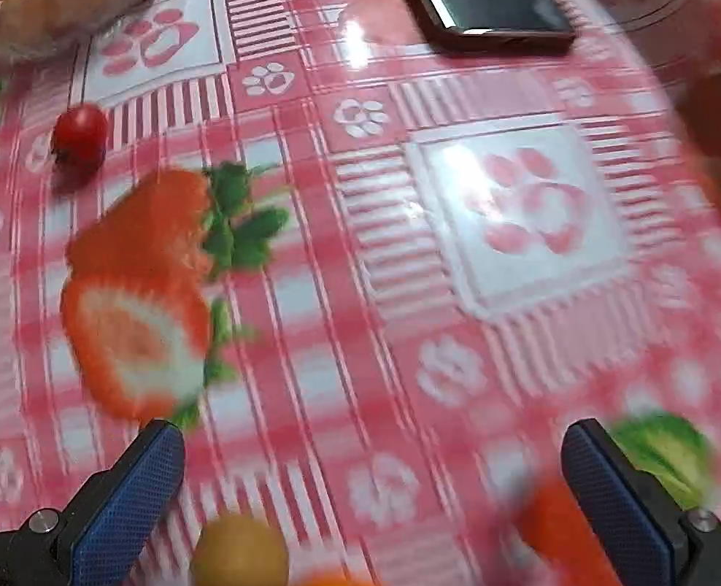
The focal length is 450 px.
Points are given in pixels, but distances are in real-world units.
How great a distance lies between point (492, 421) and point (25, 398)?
0.151 m

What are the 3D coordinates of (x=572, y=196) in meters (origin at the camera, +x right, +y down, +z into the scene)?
(0.078, -0.036, 0.149)

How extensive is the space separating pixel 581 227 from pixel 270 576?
0.487ft

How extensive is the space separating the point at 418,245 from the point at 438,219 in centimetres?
1.2

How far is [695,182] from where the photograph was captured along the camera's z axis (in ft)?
0.514

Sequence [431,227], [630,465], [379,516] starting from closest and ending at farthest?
[630,465], [379,516], [431,227]

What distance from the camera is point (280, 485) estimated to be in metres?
0.115

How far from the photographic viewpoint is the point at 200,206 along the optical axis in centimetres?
13.8

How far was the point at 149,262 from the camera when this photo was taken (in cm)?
13.1

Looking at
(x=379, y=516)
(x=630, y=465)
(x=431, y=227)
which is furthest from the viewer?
(x=431, y=227)

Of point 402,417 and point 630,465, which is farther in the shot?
point 402,417

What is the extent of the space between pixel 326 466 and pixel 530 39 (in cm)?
18.8

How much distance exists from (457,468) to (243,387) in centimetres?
6.6

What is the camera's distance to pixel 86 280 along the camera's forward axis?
12.8cm

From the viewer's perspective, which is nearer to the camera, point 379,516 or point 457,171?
point 379,516

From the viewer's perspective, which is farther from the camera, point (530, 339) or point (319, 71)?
point (319, 71)

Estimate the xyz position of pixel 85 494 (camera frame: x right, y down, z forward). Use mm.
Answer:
(-56, 40, 72)

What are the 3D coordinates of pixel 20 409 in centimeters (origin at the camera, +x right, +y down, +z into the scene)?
(-11.3, 3.8, 11.4)

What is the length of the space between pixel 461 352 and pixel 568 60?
148 millimetres

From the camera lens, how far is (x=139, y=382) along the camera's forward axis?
0.395 ft

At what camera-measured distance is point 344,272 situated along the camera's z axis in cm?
13.5

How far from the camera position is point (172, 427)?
0.104 m

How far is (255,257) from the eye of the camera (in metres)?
0.134
